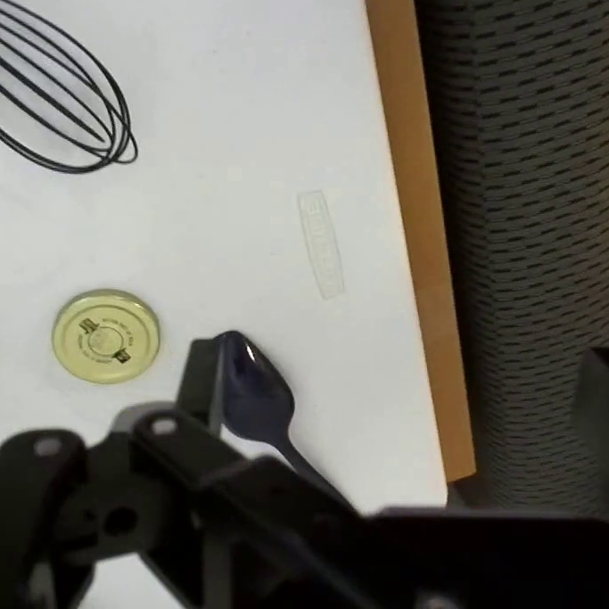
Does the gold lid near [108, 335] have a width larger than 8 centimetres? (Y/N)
N

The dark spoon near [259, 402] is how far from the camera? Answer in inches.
Its depth is about 17.3 inches.

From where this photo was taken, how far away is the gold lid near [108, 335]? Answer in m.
The camera is 0.411 metres from the gold lid near [108, 335].

